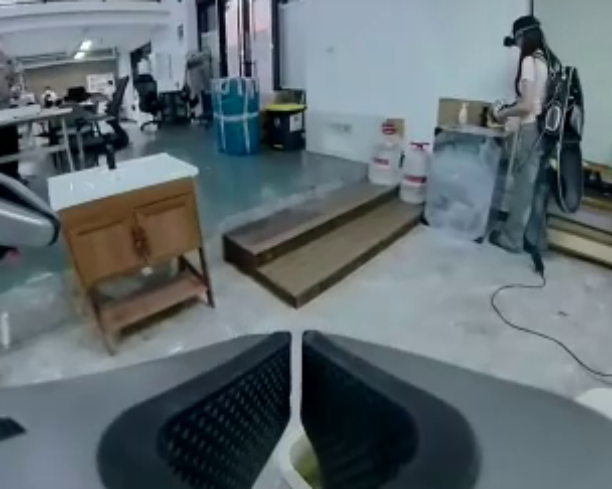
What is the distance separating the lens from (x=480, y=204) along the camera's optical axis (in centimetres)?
201.8

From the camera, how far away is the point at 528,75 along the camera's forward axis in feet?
4.652

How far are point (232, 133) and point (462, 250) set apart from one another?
264.2 cm

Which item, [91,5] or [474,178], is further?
[91,5]

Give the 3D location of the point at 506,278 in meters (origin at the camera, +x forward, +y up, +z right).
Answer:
(1.758, -0.250, 1.257)

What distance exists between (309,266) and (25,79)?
8272 mm

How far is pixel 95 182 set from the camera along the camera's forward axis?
1.116 metres

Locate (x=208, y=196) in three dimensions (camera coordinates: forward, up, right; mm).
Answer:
(2245, 357, -748)

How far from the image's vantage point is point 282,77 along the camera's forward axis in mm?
4042

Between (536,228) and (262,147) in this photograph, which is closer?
(536,228)

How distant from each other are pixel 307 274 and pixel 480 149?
1.438 meters

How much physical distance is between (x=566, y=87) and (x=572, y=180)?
0.579m

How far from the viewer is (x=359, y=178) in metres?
2.765

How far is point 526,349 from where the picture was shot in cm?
128.3

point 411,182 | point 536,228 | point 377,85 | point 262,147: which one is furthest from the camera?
point 262,147

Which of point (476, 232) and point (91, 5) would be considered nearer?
point (476, 232)

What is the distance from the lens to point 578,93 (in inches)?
52.84

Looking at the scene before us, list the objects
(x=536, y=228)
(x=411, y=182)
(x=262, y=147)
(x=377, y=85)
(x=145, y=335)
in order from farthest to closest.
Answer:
(x=262, y=147) > (x=377, y=85) > (x=411, y=182) > (x=536, y=228) > (x=145, y=335)

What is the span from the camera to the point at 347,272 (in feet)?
6.069

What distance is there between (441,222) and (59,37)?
26.257 ft

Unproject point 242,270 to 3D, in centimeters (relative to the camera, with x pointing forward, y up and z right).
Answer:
(188.5, -16.7, -39.1)

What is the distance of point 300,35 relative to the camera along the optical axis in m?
3.520

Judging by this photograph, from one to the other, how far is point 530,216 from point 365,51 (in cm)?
217.6
